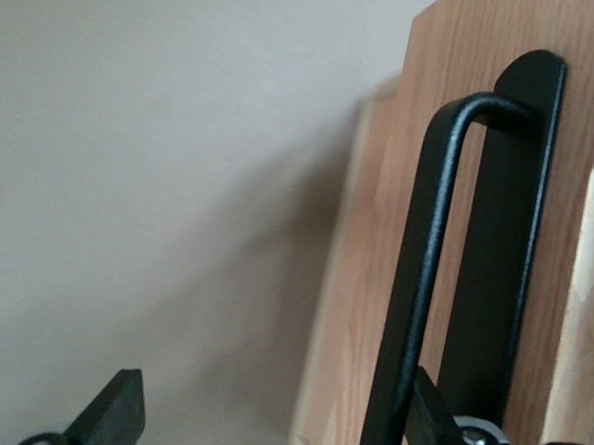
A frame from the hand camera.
Query: Does the handle @ (x=518, y=112) lie on the left-hand or right-hand side of the gripper?
Result: Right.
